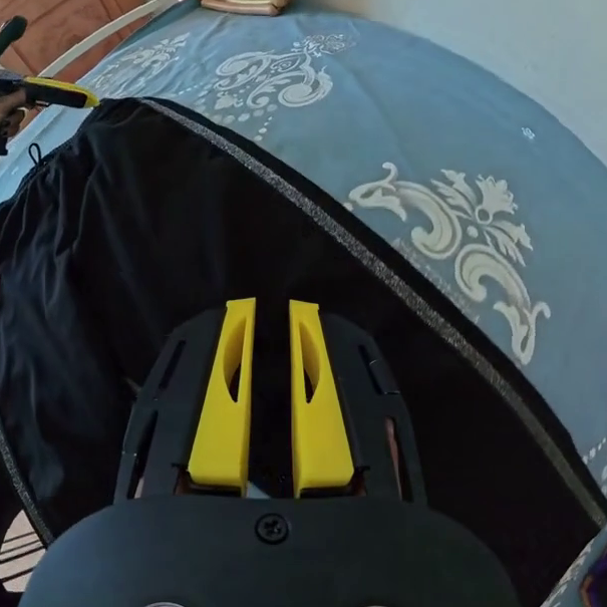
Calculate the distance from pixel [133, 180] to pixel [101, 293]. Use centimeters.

about 14.3 cm

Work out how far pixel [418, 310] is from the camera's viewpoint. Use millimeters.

about 223 mm

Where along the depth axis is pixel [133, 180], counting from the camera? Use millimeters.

about 278 mm

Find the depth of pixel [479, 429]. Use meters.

about 0.190 m

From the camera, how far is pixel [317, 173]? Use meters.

about 0.276 m

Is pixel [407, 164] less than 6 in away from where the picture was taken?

no

